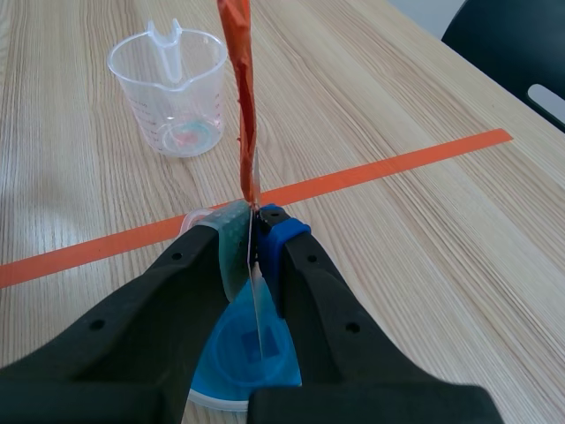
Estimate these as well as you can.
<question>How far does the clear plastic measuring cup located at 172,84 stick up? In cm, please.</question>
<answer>8.9 cm.</answer>
